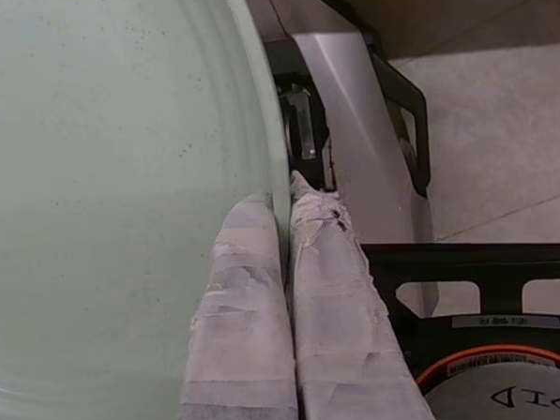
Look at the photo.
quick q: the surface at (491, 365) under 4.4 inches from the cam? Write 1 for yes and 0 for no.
0
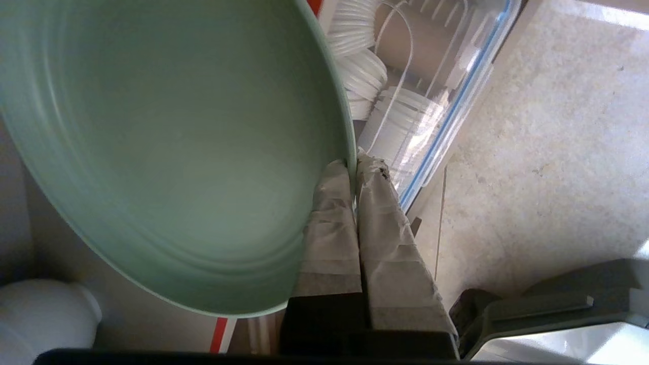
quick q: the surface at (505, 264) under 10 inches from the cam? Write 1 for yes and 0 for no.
0
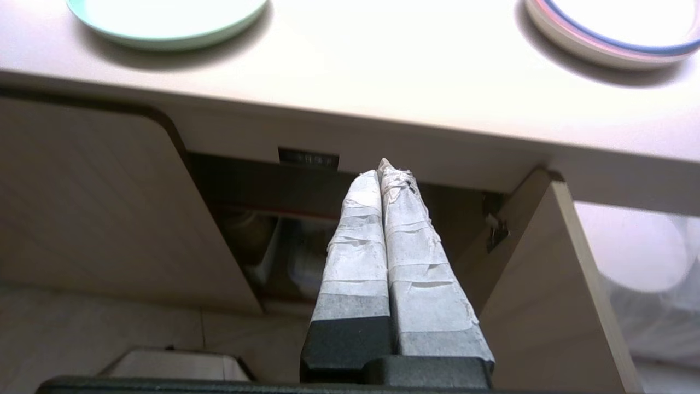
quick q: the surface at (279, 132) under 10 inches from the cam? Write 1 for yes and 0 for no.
0
